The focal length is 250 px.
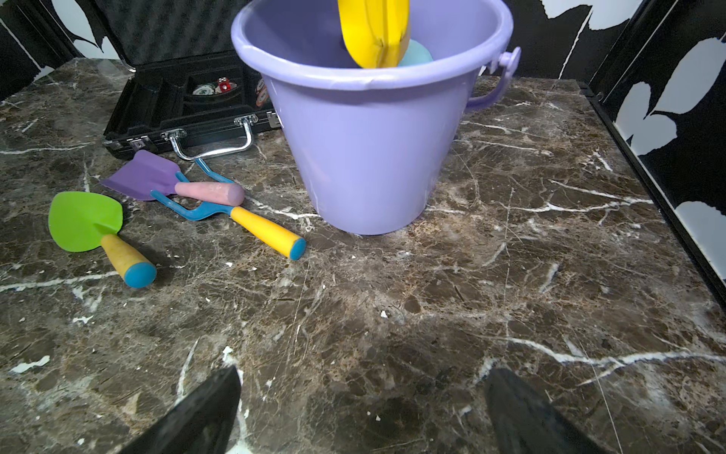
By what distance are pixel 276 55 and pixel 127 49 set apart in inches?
17.00

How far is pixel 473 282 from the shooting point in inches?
10.43

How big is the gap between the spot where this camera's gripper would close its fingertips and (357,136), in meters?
0.14

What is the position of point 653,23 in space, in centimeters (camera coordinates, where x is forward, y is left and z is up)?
(42.1, -48.8, 32.5)

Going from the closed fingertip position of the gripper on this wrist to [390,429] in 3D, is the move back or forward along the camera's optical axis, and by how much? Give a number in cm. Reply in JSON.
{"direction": "forward", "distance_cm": 10.4}

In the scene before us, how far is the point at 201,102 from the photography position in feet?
1.48

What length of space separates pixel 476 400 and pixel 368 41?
278 mm

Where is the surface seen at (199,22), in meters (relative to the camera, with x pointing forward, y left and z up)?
(0.461, 0.291, 0.357)

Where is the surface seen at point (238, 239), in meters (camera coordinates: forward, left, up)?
(0.302, 0.144, -0.007)

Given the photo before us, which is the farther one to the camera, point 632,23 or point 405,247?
point 632,23

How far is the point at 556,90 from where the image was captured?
468mm

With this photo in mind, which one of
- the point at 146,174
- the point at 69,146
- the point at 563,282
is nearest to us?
the point at 563,282

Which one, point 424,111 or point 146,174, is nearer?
point 424,111

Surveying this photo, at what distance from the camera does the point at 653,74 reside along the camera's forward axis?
1.391ft

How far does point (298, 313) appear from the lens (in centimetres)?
25.1

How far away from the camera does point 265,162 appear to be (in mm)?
379

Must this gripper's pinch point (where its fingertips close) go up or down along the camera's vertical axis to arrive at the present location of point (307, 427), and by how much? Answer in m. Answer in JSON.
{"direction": "down", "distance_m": 0.092}

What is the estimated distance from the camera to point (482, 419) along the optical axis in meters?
0.20

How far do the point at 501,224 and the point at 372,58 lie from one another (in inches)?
8.83

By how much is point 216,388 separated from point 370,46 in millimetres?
219

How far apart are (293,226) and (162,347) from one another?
0.17 meters

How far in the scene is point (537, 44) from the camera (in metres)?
0.49

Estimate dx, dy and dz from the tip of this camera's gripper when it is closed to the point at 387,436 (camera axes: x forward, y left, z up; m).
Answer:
(0.101, -0.021, -0.095)

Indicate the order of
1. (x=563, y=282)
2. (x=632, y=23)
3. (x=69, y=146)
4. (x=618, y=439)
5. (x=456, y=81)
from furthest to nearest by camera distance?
(x=632, y=23) > (x=69, y=146) > (x=563, y=282) > (x=618, y=439) > (x=456, y=81)

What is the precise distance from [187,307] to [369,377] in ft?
0.63

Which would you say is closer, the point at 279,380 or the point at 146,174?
the point at 279,380

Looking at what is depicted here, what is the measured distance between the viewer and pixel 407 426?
0.653 feet
